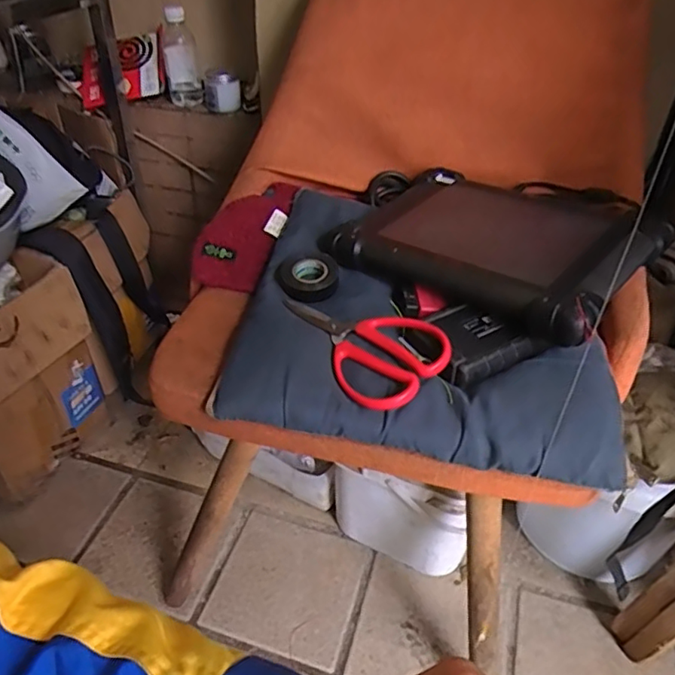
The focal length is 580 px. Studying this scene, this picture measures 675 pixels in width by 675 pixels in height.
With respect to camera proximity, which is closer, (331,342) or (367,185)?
(331,342)

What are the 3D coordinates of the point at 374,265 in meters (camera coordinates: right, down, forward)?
(0.039, -0.077, 0.638)

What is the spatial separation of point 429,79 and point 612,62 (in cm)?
20.5

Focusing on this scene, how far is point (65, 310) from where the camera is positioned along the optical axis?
88.7 centimetres

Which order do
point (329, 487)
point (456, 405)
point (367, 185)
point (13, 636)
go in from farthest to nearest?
point (329, 487) → point (367, 185) → point (456, 405) → point (13, 636)

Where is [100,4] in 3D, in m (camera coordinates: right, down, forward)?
(-0.388, -0.543, 0.953)

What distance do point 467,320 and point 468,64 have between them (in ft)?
1.193

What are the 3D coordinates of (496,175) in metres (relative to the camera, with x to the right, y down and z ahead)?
(0.204, -0.208, 0.773)

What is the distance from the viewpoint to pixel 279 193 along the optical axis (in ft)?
2.499

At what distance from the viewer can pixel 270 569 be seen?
2.763 feet

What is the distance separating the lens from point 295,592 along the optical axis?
81.4 centimetres

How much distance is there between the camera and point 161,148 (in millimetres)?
1111

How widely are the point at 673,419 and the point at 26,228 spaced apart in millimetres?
950

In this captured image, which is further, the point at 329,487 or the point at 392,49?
the point at 329,487

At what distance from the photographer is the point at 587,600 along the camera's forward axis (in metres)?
0.828

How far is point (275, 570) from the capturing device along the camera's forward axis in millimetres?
841

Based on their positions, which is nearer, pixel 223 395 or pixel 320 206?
pixel 223 395

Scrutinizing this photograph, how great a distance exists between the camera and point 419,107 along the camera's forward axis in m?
0.757

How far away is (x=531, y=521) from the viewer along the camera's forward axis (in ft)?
2.846

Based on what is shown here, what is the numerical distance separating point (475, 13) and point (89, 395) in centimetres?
84.1

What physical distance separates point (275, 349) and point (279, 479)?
16.77 inches

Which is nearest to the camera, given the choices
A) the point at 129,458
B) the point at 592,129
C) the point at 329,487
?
the point at 592,129

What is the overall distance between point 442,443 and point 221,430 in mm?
208
